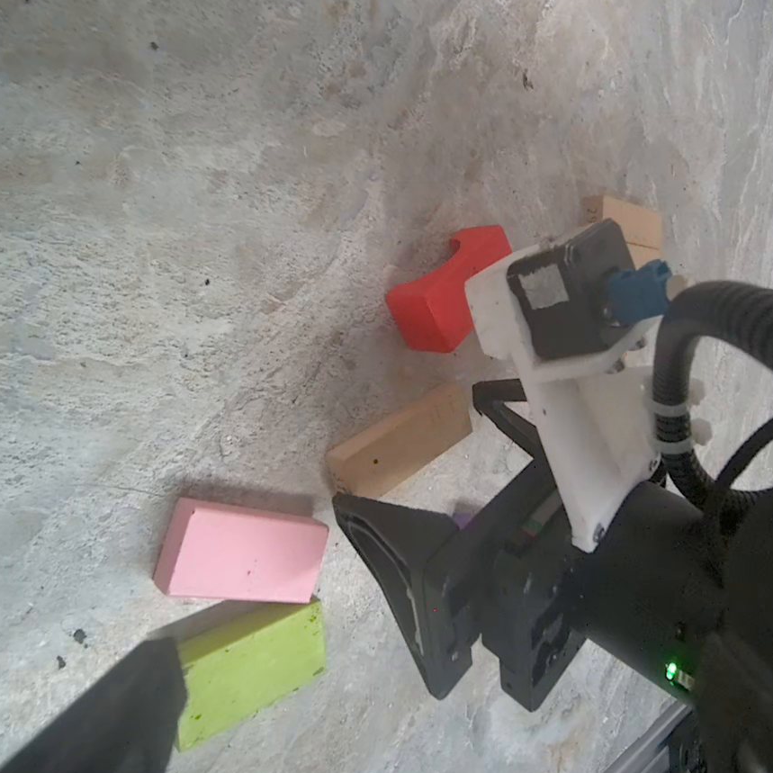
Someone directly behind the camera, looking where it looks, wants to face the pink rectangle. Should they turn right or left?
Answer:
left
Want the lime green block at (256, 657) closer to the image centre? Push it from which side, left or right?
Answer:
left
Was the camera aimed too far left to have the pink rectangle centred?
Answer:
no
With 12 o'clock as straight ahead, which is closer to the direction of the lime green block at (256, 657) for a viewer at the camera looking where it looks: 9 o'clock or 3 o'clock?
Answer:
9 o'clock
